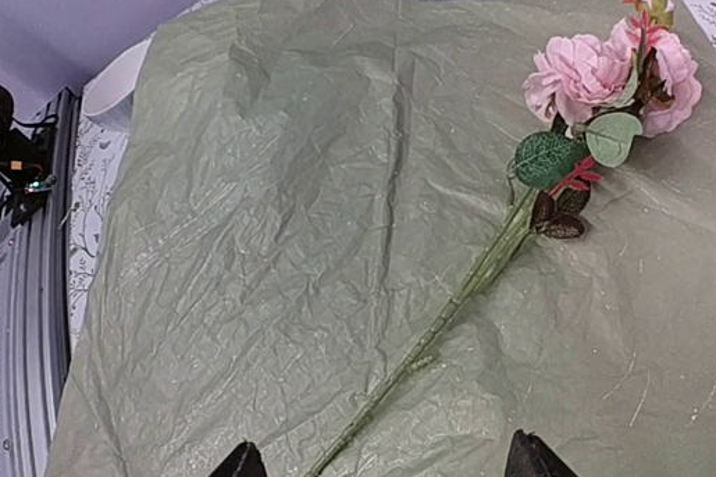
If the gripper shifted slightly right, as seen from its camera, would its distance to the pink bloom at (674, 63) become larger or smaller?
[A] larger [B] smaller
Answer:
[B]
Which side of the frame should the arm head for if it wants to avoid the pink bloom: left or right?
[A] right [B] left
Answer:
[B]
